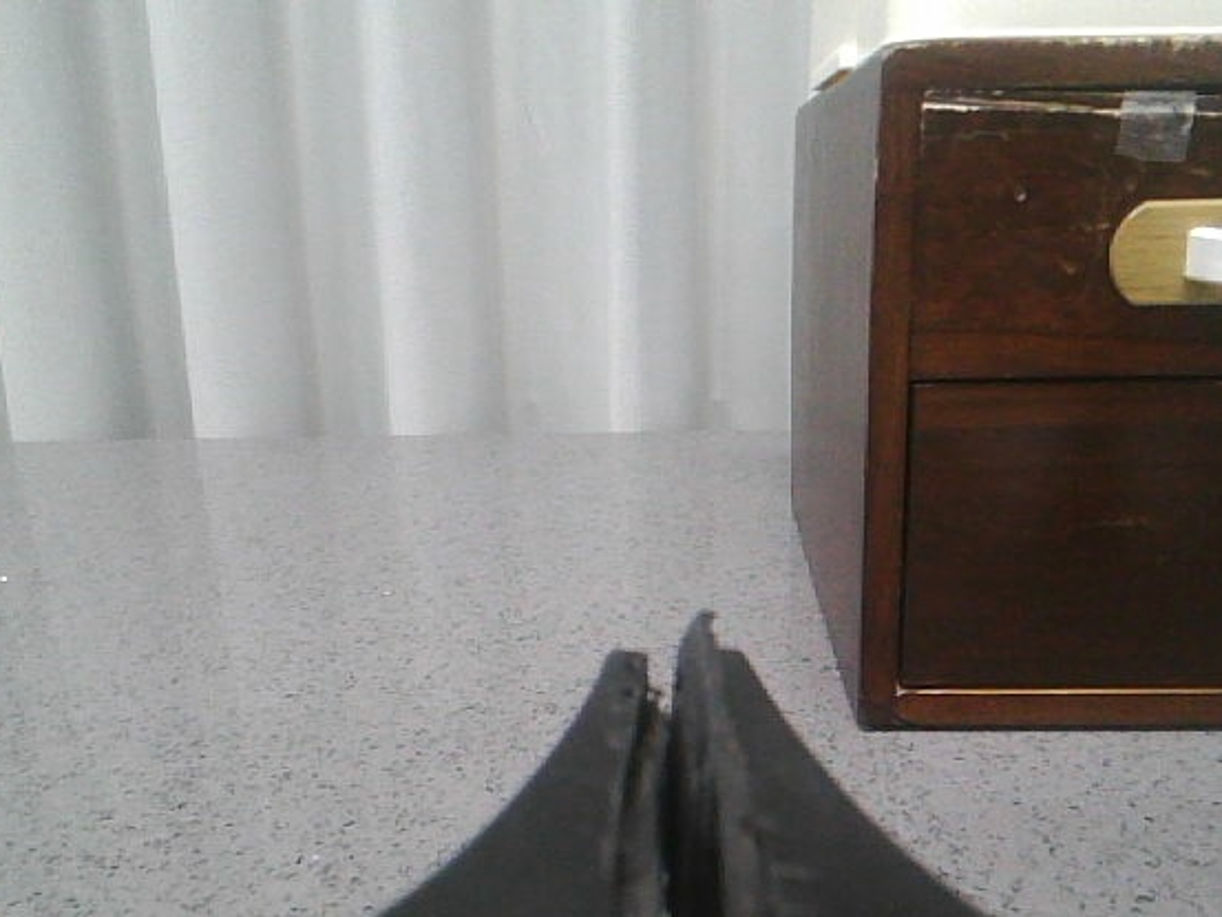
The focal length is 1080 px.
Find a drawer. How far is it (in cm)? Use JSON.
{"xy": [1147, 531], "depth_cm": 33.5}
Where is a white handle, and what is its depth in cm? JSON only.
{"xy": [1220, 255], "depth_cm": 29.2}
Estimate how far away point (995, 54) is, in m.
0.298
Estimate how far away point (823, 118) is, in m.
0.432
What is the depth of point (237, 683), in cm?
40.1
